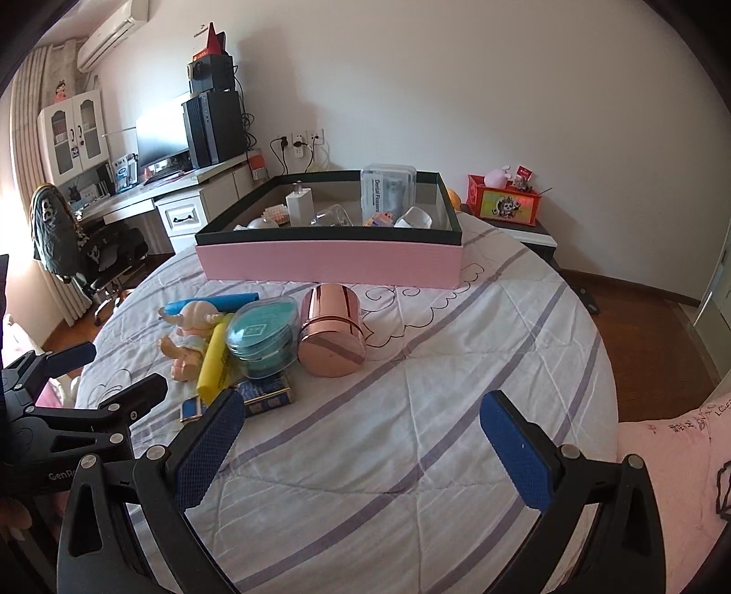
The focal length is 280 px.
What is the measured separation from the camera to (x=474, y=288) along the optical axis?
25.4 centimetres

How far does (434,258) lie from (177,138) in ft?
5.50

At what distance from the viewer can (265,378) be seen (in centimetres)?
17.7

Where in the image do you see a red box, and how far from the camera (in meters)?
(502, 203), 1.087 meters

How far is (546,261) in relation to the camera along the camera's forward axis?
106.1 cm

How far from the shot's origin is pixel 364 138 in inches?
47.06

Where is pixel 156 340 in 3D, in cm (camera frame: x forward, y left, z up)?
(22.1, 19.9, -2.7)

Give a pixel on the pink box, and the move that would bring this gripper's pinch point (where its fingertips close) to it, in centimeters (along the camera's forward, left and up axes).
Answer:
(328, 262), offset (13.4, 3.1, 8.5)

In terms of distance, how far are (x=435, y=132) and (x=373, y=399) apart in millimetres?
1370

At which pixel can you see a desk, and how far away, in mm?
[136, 197], 956 mm

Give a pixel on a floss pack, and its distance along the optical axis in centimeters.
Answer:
(385, 189), 28.7 centimeters

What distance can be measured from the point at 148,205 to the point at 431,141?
1.39 metres

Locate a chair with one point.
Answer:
(91, 256)

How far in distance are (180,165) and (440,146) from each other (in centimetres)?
143.1

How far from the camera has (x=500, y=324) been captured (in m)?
0.21

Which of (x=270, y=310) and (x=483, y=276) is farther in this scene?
(x=483, y=276)

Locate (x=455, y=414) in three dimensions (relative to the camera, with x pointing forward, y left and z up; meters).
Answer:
(0.159, -0.059, -0.062)

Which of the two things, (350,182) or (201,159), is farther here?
(201,159)

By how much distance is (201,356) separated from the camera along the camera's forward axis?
186mm

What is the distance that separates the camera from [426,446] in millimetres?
146

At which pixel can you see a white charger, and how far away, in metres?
[299,203], 0.346 metres

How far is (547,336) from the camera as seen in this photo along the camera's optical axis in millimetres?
199

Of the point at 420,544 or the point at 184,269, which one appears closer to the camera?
the point at 420,544
